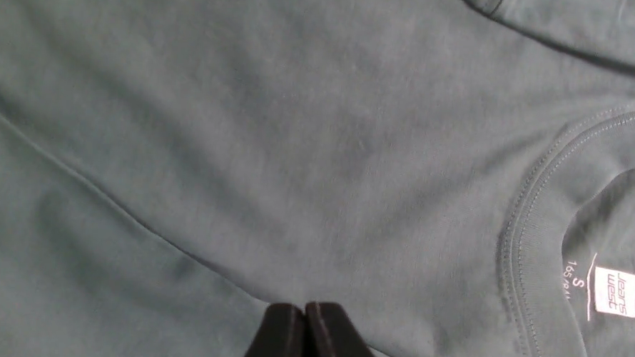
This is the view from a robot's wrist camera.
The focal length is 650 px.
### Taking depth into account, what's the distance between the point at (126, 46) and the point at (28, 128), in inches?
1.8

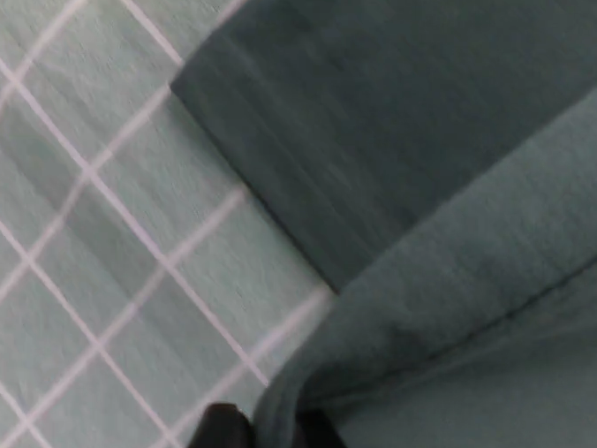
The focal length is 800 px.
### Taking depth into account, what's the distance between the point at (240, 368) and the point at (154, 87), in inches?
3.7

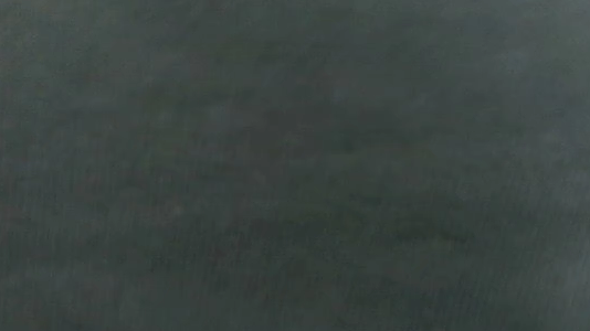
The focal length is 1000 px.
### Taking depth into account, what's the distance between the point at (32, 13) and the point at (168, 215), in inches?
0.9

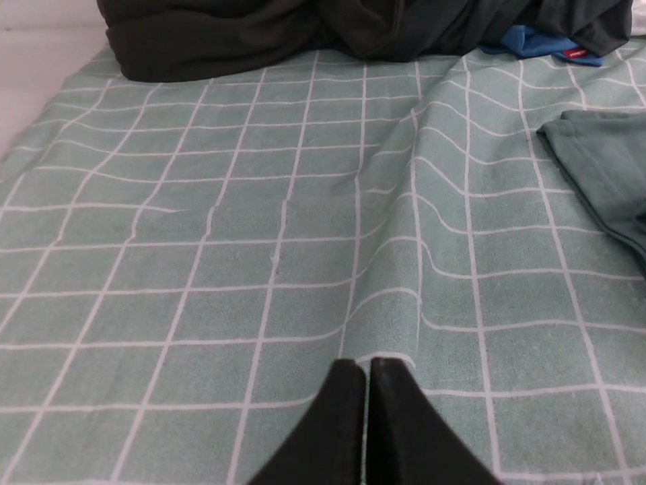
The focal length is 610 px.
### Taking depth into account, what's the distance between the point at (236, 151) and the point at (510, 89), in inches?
8.9

